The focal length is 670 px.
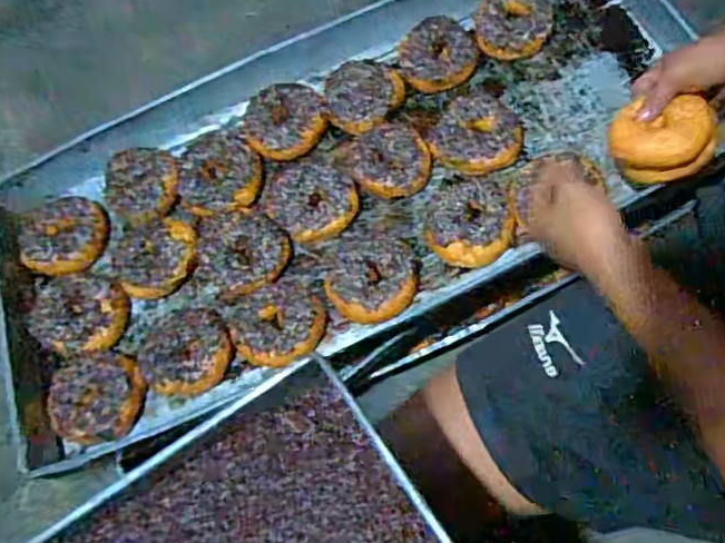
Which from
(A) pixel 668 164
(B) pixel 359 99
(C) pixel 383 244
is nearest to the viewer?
(A) pixel 668 164

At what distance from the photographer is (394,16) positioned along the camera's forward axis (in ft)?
2.83

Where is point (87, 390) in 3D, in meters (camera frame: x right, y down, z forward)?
(-0.285, 0.123, 0.765)

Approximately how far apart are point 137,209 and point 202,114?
0.15m

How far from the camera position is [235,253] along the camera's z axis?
79.4cm

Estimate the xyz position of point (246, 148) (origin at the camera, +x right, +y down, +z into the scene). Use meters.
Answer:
(-0.138, -0.151, 0.838)

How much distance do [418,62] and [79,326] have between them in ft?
1.63

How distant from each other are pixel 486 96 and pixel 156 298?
0.45 metres

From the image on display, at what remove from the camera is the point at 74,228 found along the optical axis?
0.86 m

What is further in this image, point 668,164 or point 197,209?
point 197,209

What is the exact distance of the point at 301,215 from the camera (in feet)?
2.61

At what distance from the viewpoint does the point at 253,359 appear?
0.74m

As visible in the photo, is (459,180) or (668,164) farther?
(459,180)

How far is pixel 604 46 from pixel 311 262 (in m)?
0.45

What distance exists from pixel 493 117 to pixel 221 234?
13.72 inches

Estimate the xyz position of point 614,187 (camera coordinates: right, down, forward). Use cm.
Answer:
(28.7, -9.6, 73.5)

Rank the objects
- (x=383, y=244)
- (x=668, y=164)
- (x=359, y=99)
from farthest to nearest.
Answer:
(x=359, y=99), (x=383, y=244), (x=668, y=164)

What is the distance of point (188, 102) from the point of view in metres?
0.89

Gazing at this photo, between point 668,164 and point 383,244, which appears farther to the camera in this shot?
point 383,244

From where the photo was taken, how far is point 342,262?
2.459 ft

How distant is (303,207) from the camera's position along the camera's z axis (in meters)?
0.80

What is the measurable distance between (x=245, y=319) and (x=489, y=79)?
1.337ft

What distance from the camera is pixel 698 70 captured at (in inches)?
23.90
